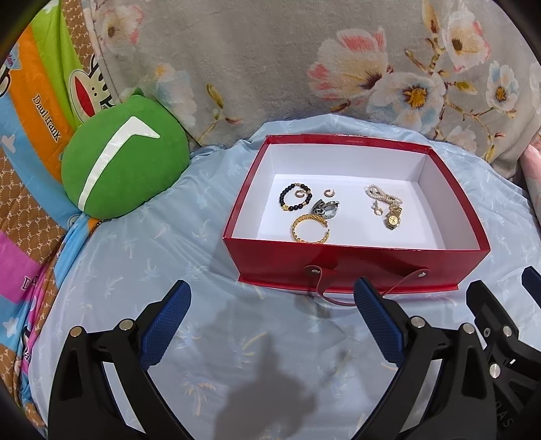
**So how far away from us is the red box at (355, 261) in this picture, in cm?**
Its depth is about 19.0 cm.

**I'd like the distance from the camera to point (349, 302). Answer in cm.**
Close to 21.8 cm.

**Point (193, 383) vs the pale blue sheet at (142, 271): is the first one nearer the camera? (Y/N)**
Y

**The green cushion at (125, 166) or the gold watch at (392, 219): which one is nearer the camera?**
It looks like the gold watch is nearer.

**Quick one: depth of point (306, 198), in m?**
I'd say 0.356 m.

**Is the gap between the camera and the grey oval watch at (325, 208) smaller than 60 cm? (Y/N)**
Y

